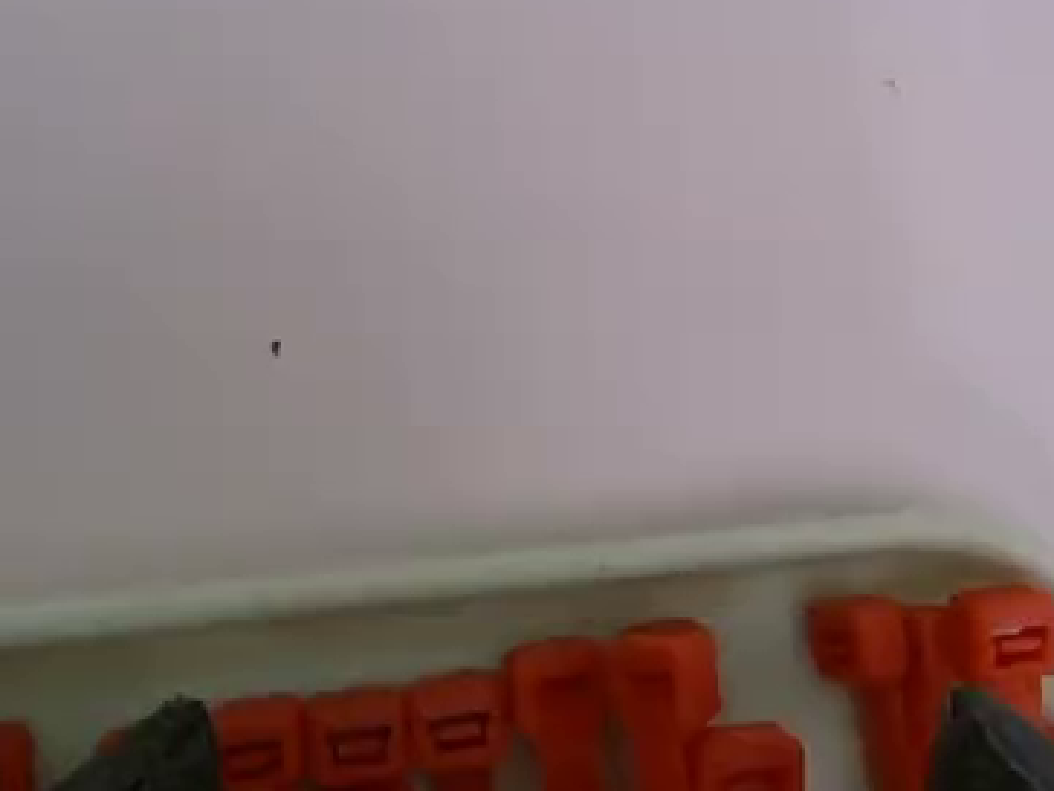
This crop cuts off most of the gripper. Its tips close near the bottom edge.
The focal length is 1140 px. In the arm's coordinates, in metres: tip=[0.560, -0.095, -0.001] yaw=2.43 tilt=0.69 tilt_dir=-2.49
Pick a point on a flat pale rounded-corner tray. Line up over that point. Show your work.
Flat pale rounded-corner tray: pixel (490, 572)
Where the gripper would land: (559, 739)
Gap right in the image: about -0.007 m
Gap up in the image: about 0.015 m
Image right, in the arm's axes = (cos(yaw), sin(yaw)) = (cos(2.43), sin(2.43)) = (-0.757, 0.653)
Image up, in the arm's axes = (-sin(yaw), cos(yaw)) = (-0.653, -0.757)
Move = gap right * image right + gap up * image up = -0.007 * (-0.757, 0.653) + 0.015 * (-0.653, -0.757) = (-0.004, -0.016) m
New position = tip + move = (0.560, -0.095) + (-0.004, -0.016) = (0.556, -0.111) m
Distance to move = sqrt((-0.004)^2 + (-0.016)^2) = 0.016 m
Lined up before moving (within 0.02 m)? 0.016 < 0.02, so yes
